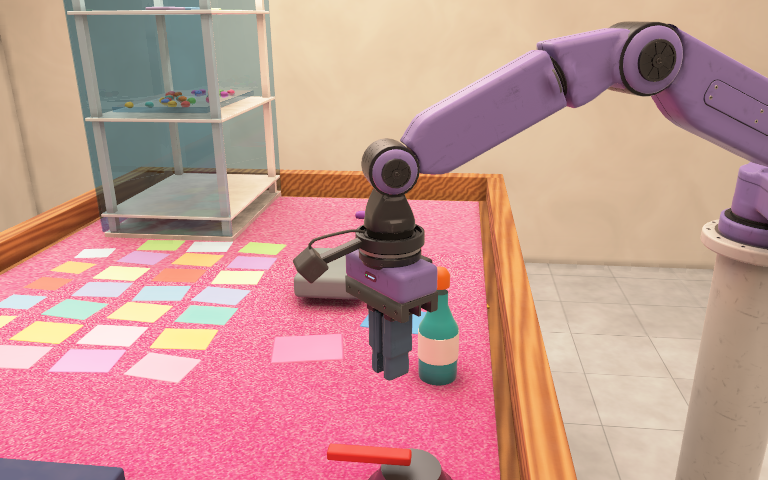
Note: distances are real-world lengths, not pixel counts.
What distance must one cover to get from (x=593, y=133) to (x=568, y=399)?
1505 mm

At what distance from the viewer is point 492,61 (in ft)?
10.122

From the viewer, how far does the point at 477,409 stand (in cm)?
88.3

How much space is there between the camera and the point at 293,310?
1.185 meters

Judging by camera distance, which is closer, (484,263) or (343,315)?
(343,315)

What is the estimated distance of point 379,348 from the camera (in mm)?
666

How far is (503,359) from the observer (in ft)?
3.354

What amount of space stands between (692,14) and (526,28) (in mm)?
759

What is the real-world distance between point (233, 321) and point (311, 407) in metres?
0.320

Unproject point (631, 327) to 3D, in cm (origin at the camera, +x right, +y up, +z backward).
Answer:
(107.3, -37.9, -270.2)

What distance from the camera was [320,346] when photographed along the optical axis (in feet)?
3.449

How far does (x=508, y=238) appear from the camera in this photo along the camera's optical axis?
139.1cm

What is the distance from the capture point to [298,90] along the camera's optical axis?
3.249m

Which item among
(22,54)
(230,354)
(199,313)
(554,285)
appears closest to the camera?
(230,354)

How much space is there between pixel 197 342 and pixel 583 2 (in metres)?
2.609

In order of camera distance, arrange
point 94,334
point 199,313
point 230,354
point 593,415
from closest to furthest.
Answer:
1. point 230,354
2. point 94,334
3. point 199,313
4. point 593,415

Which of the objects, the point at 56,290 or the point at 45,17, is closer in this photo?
the point at 56,290

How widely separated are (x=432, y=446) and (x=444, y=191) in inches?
48.09

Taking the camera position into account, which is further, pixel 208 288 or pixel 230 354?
pixel 208 288

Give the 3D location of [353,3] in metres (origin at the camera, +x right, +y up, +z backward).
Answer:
(-0.150, 1.166, -3.072)

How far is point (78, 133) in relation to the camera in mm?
3477

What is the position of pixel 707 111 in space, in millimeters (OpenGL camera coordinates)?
(328, 130, -631)

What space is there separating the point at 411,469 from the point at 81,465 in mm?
382
